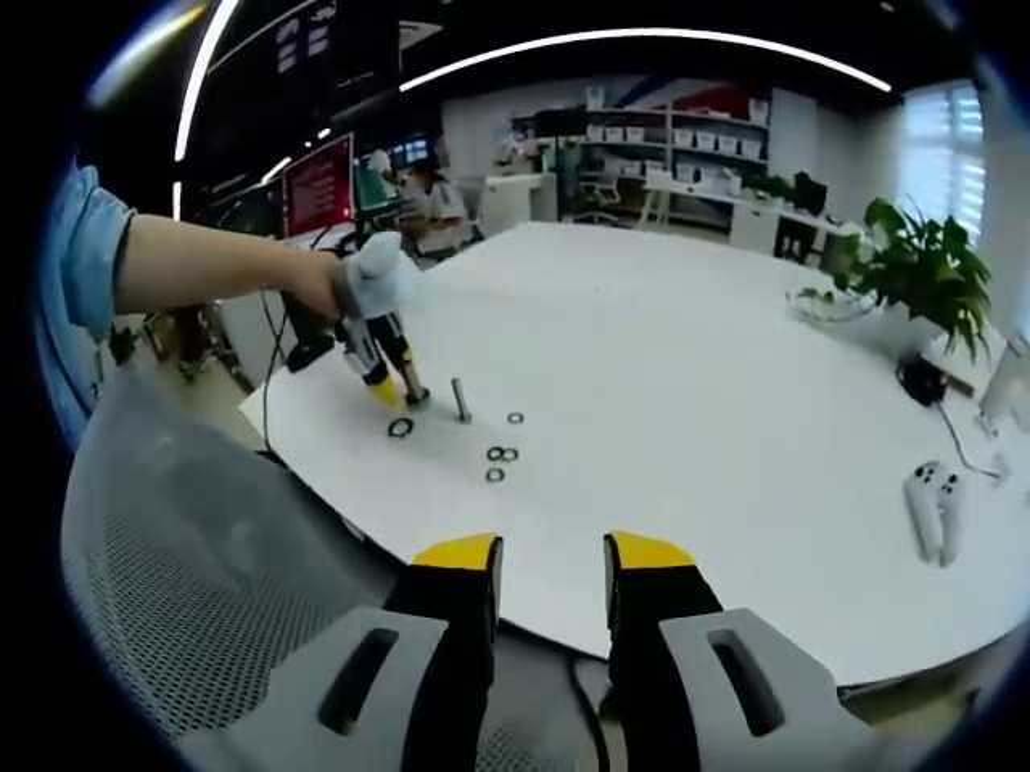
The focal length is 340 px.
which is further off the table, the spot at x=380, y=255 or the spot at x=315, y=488 The spot at x=380, y=255.
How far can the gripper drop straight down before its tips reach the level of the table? 15.7 centimetres.
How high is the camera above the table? 28.1 centimetres.
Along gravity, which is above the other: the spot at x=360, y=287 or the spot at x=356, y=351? The spot at x=360, y=287.
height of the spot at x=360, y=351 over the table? 11.6 centimetres.
